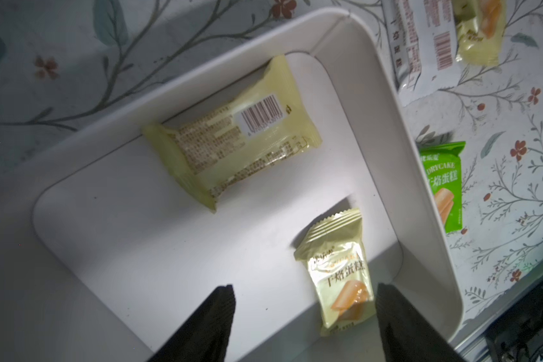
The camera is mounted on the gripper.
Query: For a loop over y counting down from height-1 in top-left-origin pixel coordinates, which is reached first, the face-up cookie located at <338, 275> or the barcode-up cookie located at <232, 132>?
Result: the face-up cookie
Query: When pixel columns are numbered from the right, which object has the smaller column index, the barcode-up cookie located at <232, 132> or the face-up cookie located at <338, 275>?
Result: the face-up cookie
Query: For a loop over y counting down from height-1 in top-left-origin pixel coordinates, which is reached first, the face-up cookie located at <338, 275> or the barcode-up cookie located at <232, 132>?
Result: the face-up cookie
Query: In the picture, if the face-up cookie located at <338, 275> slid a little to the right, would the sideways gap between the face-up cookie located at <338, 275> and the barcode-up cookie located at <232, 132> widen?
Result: yes
